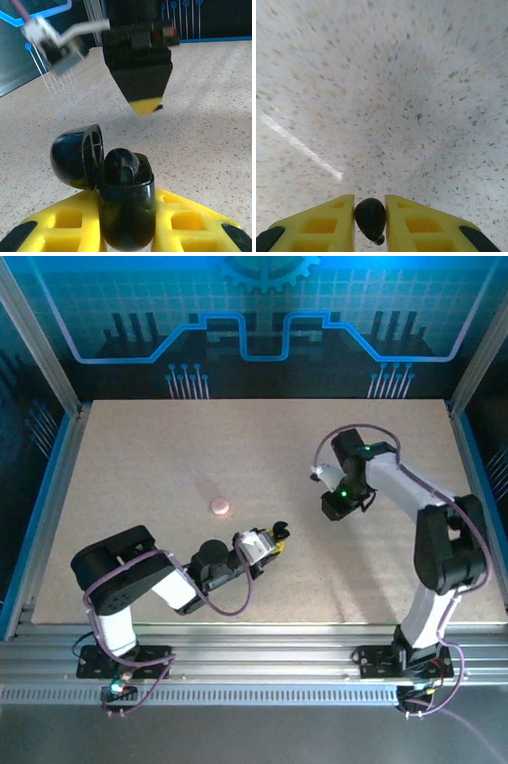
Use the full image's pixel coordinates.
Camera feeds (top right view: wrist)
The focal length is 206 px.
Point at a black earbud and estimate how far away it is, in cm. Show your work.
Location: (369, 218)
Opposite edges: (369, 198), (369, 240)
Size in pixels = 240 - 198 = 42 px
Actual size: about 1.7 cm
Distance = focal length * actual size / size in pixels = 206 * 1.7 / 42 = 8.3 cm
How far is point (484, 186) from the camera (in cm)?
14.2
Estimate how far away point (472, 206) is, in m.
0.147
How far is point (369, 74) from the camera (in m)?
0.127
